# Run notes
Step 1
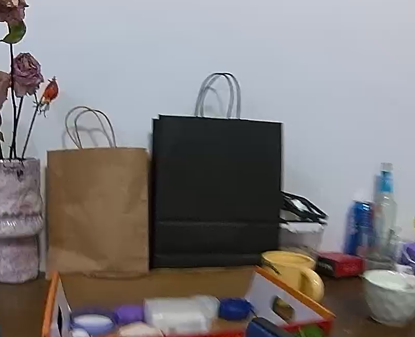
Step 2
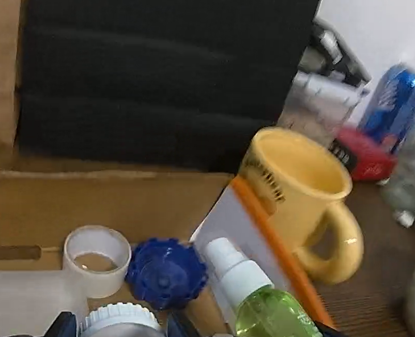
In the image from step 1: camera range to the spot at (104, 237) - 72.6 cm
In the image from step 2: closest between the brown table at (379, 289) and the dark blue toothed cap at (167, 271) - the dark blue toothed cap
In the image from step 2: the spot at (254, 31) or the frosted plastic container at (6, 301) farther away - the spot at (254, 31)
